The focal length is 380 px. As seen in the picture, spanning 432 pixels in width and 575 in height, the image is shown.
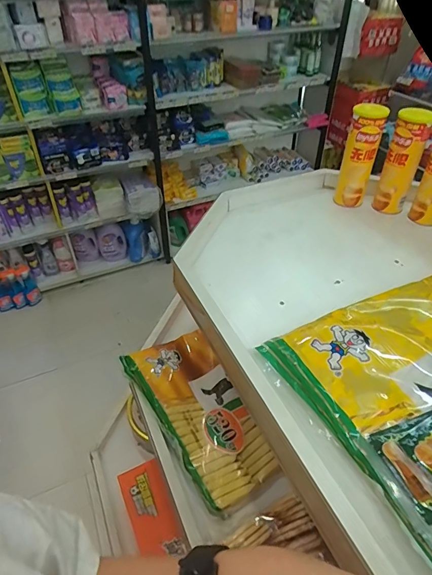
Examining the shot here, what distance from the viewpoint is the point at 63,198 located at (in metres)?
2.126

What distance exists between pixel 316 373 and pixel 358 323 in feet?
0.369

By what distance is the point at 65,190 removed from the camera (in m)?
2.104

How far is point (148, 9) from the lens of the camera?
1580 millimetres

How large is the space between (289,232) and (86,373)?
5.656ft

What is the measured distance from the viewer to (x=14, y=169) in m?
1.982

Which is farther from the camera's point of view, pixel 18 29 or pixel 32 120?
pixel 32 120

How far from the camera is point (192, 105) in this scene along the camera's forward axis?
2036 mm

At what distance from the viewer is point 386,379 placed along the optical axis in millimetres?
482

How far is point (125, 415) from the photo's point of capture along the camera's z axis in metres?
1.207

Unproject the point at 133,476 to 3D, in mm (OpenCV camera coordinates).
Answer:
(-193, 440, 888)

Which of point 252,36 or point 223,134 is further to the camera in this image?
point 223,134

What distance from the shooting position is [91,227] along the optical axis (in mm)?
2316

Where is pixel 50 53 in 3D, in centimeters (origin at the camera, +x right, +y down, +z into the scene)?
(-73.8, -104.6, 170.5)

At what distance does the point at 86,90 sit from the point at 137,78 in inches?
10.46

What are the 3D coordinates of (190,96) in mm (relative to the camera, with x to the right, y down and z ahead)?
(-135, -1009, 2011)

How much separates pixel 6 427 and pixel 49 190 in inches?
50.57

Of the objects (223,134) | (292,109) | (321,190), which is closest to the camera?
(321,190)

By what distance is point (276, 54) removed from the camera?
7.073ft

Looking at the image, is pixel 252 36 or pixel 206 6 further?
pixel 252 36

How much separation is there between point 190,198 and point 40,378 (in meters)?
1.356

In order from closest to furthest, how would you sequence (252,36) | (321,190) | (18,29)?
1. (321,190)
2. (18,29)
3. (252,36)

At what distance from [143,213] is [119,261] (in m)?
0.440
